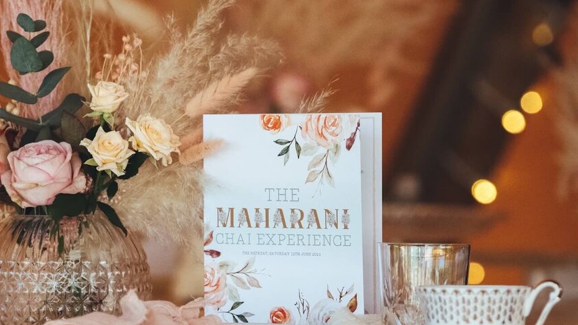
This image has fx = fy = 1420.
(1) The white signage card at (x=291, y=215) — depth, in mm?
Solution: ~1432 mm
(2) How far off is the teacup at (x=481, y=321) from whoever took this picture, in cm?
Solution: ~114.4 cm
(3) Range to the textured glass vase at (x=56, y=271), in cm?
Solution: ~143.8 cm
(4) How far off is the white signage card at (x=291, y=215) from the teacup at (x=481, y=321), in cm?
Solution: ~32.7 cm
